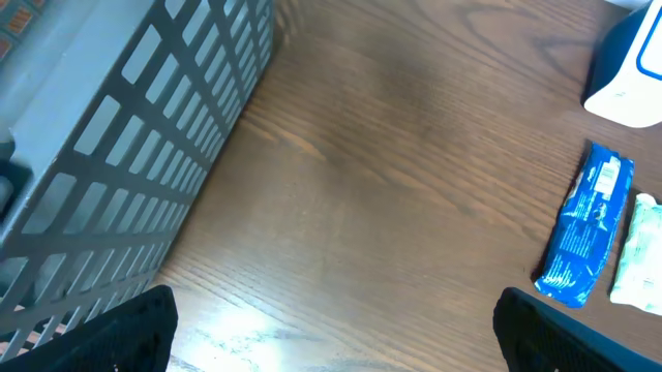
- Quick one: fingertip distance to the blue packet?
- Straight-line range from the fingertips to the blue packet: 40.1 cm.
